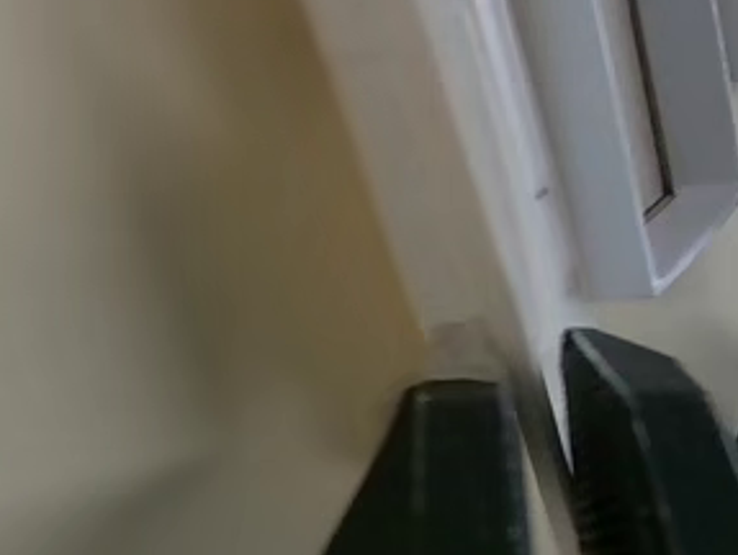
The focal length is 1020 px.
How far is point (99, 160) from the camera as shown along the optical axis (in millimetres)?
90

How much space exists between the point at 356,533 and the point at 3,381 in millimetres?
32

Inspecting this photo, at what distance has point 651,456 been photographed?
0.07 m

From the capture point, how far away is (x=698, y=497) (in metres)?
0.07

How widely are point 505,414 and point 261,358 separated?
34 mm

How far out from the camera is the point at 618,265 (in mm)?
170

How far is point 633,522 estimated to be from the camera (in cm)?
6.7

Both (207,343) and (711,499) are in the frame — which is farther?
(207,343)

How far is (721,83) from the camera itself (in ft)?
0.70

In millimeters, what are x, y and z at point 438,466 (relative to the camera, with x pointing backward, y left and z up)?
(-70, -5, -13)

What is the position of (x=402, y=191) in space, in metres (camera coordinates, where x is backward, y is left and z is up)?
(-0.088, -0.003, 0.007)

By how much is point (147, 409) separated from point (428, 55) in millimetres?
40

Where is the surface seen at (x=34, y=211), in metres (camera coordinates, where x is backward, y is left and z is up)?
(-0.085, 0.027, 0.005)

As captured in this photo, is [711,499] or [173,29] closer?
[711,499]

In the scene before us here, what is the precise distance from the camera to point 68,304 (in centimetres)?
8.6

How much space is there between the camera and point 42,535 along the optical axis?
82 mm

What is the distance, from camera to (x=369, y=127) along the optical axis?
0.288 feet
